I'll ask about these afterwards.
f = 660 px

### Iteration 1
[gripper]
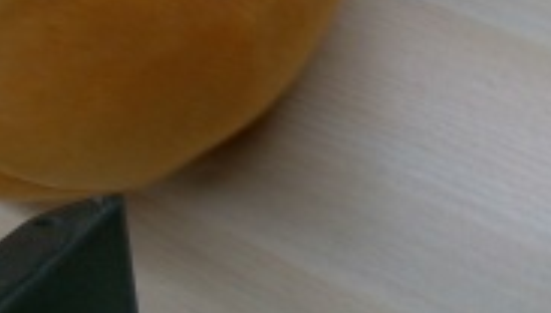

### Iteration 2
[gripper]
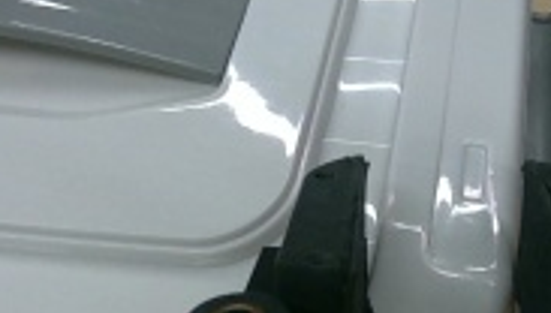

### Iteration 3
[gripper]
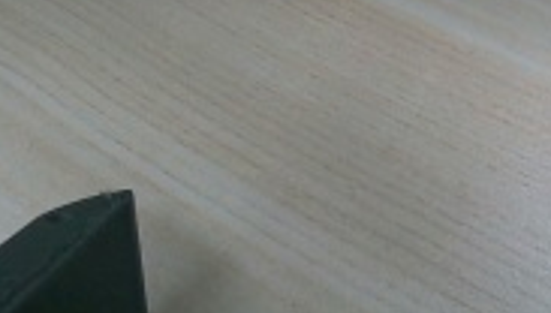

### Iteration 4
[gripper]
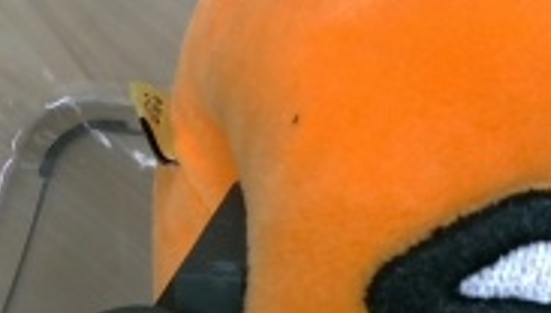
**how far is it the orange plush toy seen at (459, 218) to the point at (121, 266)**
About 0.179 m apart.

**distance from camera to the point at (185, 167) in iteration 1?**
Depth: 0.159 m.

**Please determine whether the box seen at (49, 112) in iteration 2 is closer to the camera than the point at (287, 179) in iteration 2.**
no

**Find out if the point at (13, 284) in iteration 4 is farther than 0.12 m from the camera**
yes

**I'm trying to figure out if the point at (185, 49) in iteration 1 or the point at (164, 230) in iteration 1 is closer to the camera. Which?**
The point at (185, 49) in iteration 1 is nearer.

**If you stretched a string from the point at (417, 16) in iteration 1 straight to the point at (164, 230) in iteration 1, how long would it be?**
Around 0.085 m, point to point.

